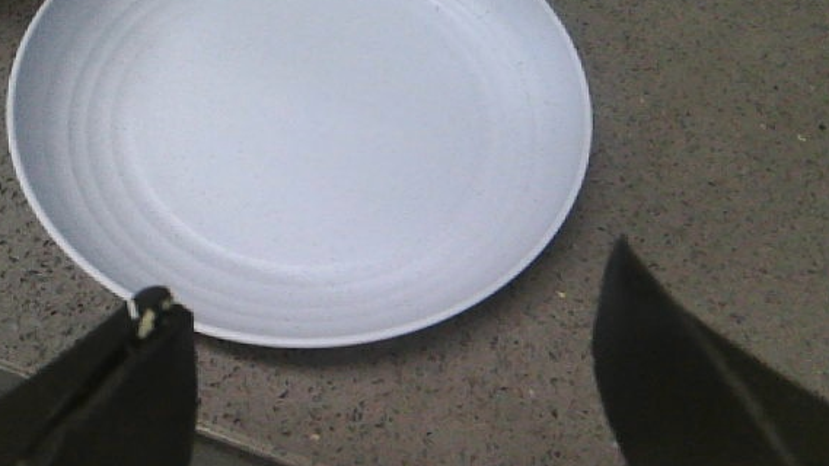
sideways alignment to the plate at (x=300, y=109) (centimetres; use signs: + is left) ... 3.7
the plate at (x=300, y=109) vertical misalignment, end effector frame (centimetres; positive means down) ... 2.8
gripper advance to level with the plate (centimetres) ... 19.9
